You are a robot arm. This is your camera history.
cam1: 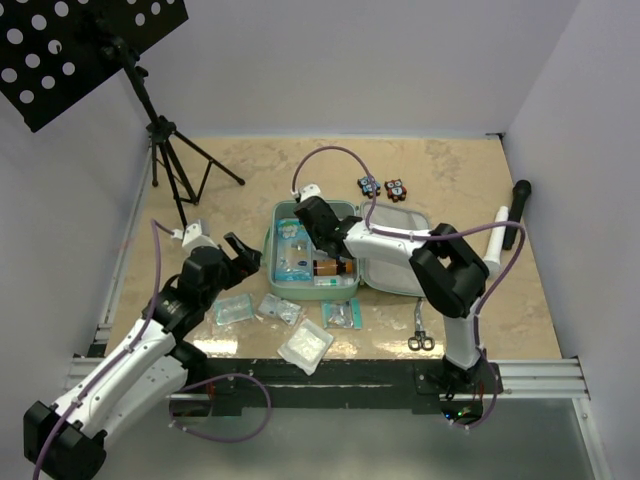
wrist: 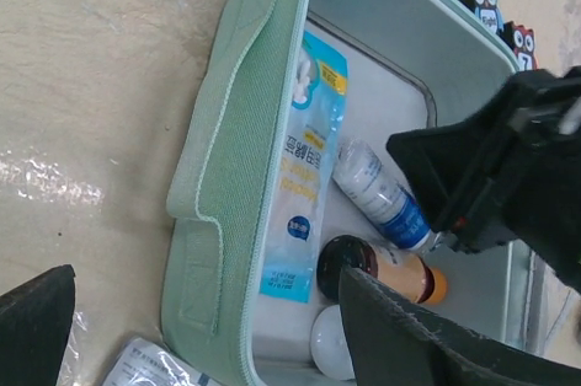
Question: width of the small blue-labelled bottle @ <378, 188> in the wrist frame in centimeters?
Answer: 3.3 centimeters.

